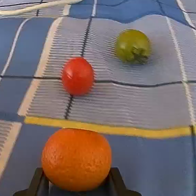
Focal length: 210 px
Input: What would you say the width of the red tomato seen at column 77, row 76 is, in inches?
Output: ~1.0 inches
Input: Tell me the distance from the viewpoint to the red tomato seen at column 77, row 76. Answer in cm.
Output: ~15.4 centimetres
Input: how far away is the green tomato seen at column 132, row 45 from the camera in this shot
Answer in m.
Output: ~0.168 metres
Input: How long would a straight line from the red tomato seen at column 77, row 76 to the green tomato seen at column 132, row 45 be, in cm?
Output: ~5.8 centimetres
